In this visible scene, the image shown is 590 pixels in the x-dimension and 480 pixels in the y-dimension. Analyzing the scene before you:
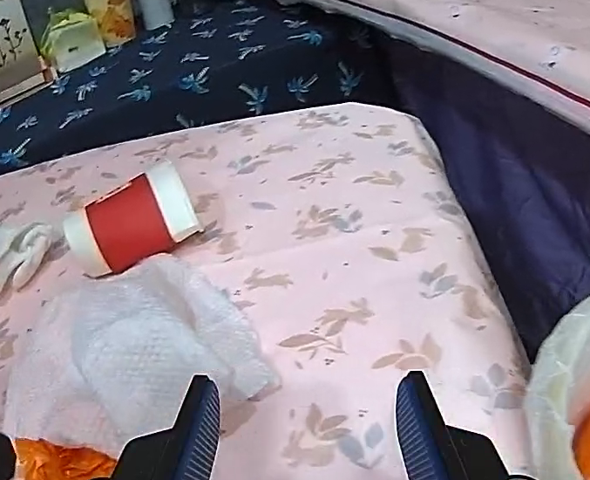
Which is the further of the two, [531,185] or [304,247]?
[531,185]

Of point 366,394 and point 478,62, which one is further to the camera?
point 478,62

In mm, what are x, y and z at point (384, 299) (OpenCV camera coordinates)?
(48, 32, 289)

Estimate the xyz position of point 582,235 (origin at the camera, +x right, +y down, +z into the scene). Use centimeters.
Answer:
(37.3, -0.9, 63.4)

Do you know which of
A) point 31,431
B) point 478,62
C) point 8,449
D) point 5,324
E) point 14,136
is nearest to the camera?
point 8,449

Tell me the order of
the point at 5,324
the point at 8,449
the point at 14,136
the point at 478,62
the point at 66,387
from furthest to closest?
the point at 14,136
the point at 478,62
the point at 5,324
the point at 66,387
the point at 8,449

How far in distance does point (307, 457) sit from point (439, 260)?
136 mm

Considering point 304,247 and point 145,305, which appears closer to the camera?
point 145,305

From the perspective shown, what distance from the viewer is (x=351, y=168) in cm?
39.5

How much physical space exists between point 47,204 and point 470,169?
0.607 meters

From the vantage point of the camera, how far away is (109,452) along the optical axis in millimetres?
227

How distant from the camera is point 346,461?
0.221 metres

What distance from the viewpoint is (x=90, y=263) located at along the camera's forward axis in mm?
341

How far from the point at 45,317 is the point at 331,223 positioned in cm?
18.7

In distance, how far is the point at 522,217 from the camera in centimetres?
72.9

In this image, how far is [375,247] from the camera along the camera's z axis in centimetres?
32.2

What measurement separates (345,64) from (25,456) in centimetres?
72.2

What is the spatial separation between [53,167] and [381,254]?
352 millimetres

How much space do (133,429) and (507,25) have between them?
483 mm

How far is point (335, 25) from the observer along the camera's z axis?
0.782 m

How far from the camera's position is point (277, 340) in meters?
0.283

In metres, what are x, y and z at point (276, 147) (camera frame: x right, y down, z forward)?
(-0.015, -0.076, 0.445)

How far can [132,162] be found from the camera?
0.468 m
